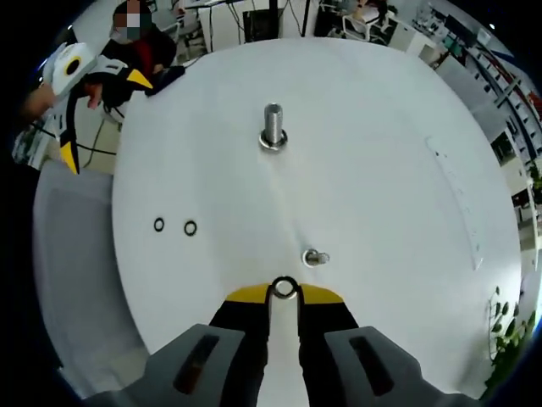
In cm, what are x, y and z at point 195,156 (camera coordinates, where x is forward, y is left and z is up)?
(22.4, 11.4, 7.1)

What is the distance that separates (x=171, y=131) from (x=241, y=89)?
0.467 feet

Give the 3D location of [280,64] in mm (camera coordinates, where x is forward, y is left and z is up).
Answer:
(293, -7, 303)

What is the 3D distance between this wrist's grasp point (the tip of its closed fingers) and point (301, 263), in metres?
0.065

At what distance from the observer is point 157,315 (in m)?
0.163

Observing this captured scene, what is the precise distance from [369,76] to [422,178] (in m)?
0.272

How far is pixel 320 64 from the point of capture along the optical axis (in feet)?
0.985

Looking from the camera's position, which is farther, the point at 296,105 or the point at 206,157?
the point at 296,105

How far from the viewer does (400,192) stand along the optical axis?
8.37 inches

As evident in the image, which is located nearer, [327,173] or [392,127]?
[327,173]

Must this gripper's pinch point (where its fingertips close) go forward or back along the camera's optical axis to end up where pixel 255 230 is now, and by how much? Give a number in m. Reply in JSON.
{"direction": "forward", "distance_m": 0.072}

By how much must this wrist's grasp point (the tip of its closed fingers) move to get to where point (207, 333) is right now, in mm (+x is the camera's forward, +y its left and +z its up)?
(-74, 30, 15)

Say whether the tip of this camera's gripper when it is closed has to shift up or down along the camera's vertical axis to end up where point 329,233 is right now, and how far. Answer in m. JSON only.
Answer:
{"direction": "up", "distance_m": 0.033}

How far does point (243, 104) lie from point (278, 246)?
0.224m

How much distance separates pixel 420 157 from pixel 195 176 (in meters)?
0.362

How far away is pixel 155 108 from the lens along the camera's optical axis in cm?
26.2

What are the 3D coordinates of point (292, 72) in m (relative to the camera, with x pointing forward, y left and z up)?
(0.284, -0.030, 0.270)

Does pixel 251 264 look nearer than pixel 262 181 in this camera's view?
Yes

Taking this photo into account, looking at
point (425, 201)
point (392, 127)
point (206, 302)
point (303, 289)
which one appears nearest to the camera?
point (303, 289)

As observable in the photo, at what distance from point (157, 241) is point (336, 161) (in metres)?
0.255

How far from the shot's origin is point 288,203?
0.676 ft

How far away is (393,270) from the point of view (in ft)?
0.600

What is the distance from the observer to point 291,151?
0.226 meters

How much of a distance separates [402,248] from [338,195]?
0.115 meters

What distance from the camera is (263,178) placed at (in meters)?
0.215

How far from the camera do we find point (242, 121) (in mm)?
242

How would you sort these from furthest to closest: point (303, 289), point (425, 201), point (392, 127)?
1. point (392, 127)
2. point (425, 201)
3. point (303, 289)
